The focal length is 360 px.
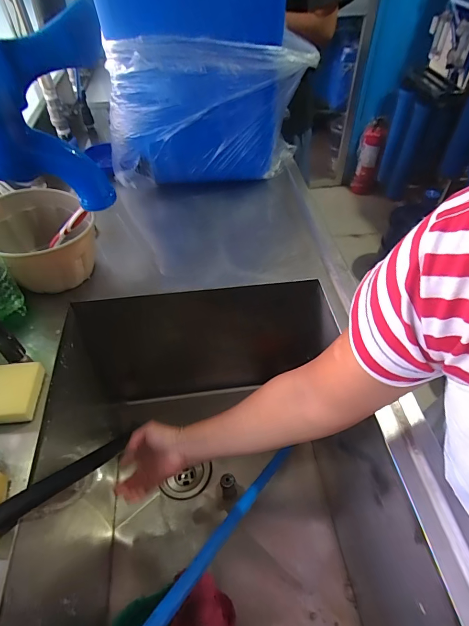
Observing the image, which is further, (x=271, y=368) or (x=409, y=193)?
(x=409, y=193)

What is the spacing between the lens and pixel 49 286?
586 millimetres

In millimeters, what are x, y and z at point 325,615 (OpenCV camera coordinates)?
(154, 511, 598)

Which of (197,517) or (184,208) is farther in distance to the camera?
(184,208)

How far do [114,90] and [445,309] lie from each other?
693 millimetres

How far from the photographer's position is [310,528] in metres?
0.692

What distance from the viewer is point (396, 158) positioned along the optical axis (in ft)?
6.303

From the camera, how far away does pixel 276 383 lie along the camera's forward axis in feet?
1.487

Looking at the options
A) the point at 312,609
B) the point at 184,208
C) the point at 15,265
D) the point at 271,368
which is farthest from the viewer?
the point at 271,368

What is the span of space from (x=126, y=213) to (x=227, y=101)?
31.6 centimetres

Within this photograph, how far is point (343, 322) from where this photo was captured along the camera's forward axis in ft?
1.883

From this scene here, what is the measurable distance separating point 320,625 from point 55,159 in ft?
2.502

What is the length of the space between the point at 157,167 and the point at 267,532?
2.549ft

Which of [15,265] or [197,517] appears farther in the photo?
[197,517]

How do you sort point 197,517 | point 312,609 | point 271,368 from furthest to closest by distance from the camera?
point 271,368 → point 197,517 → point 312,609

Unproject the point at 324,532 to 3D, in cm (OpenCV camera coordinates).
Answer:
(17.5, 42.4, 68.6)

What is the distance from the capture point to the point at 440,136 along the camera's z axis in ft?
5.996

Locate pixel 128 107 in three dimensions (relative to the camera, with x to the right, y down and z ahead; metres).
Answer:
(-0.198, -0.385, 0.668)

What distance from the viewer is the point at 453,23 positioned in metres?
1.635

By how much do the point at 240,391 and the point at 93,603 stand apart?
0.475 m

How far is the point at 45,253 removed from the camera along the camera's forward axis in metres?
0.507

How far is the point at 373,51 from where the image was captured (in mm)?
2042

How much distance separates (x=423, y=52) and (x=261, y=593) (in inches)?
104.17
